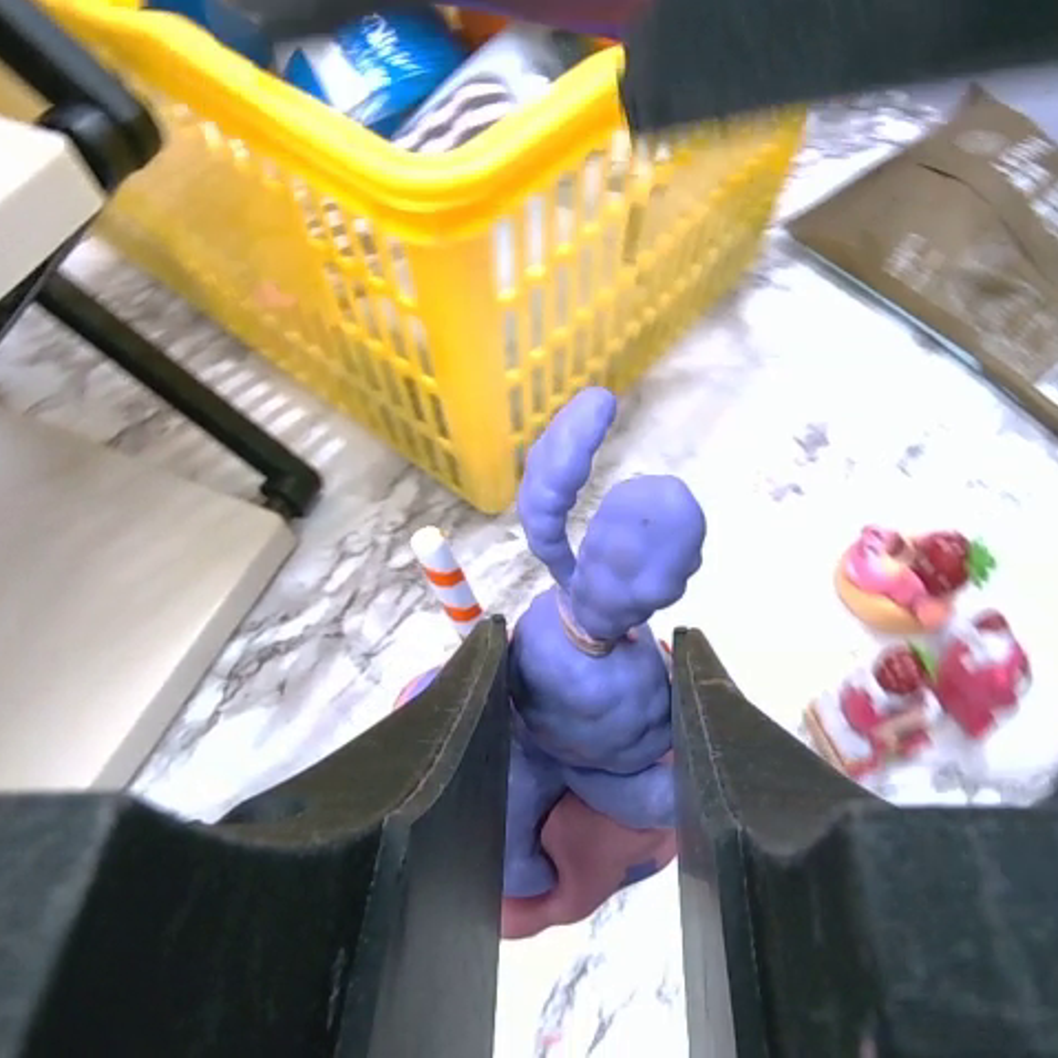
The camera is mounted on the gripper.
Question: Is the purple bunny sitting left or right of the marble in the photo?
Answer: Left

Question: If the gripper fingers can only open to 2.1 cm, is the strawberry at (950, 562) too wide to fit between them?
Answer: Yep

Question: Imagine sliding the strawberry at (950, 562) to where the purple bunny at (593, 732) is: how far left/right, up/down and forward/back does it go, by the camera's axes?
Answer: 15.3 cm to the left, 1.9 cm down, 26.9 cm back

Question: Which way does the marble need to move relative to the camera to reach the purple bunny, farther or closer?
Answer: Closer

Question: If the robot picked up the purple bunny and carried it over to the marble, would it move up or down in the image?
Answer: Up

